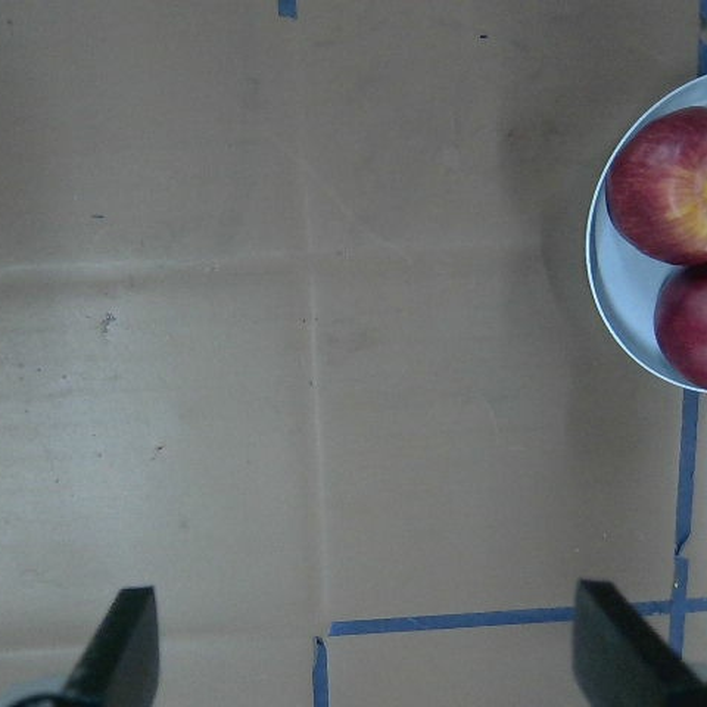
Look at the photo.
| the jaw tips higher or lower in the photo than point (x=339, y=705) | higher |
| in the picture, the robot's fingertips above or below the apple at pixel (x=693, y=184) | below |
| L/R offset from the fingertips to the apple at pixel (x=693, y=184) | right by 0.171 meters |
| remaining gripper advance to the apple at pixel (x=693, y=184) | 0.184 meters |
